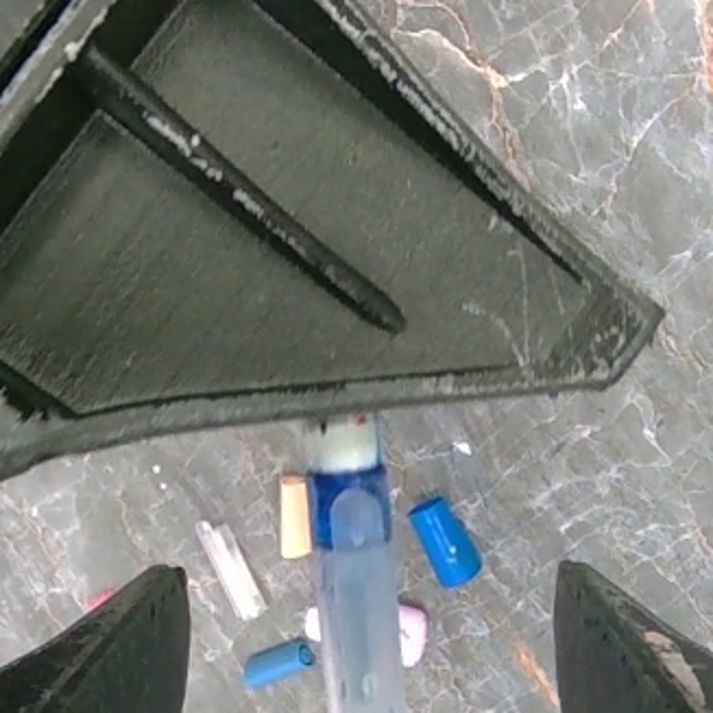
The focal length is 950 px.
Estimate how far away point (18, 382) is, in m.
0.109
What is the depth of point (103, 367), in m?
0.114
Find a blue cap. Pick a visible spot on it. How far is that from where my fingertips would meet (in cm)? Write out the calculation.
Where the fingertips would meet: pixel (368, 583), depth: about 14.9 cm
Blue cap: pixel (445, 539), depth: about 33.9 cm
Ahead = object depth - fingertip depth = 33.9 - 14.9 = 19.0 cm
Right of the fingertips: about 2.5 cm
Down from the fingertips: about 0.8 cm
Distance = sqrt(ahead^2 + right^2 + down^2) = sqrt(19.0^2 + 2.5^2 + 0.8^2) = 19.2 cm
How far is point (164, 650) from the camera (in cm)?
12.8
